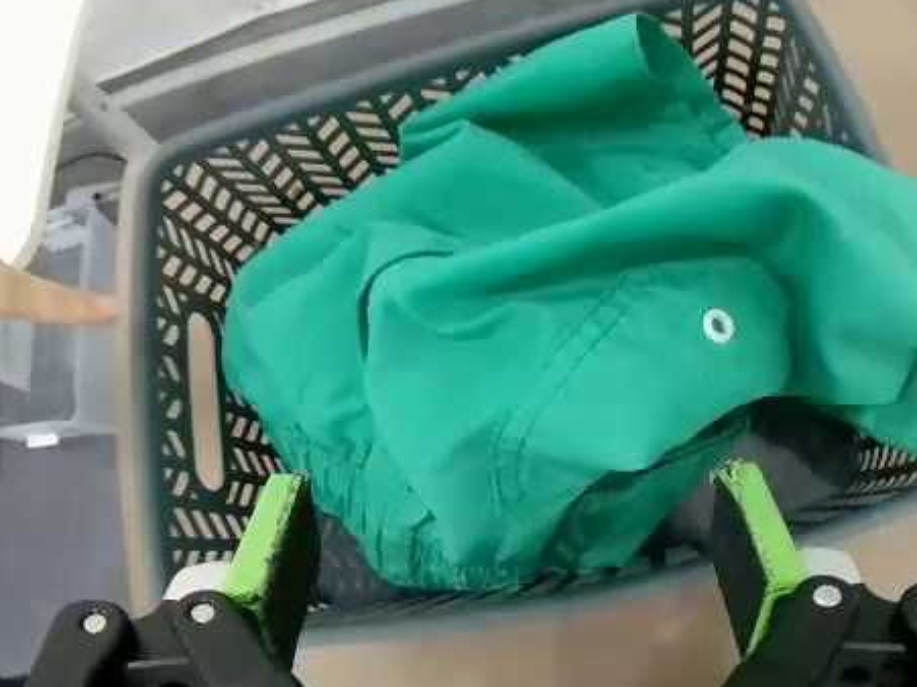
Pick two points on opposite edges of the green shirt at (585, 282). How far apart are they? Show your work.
Actual span ≈ 18.7 cm
Edges: (515, 64), (662, 518)
Span in the image = √((662 - 515)² + (518 - 64)²) = 477 px
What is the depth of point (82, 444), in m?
1.446
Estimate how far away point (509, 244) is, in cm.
21.6
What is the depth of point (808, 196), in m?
0.192
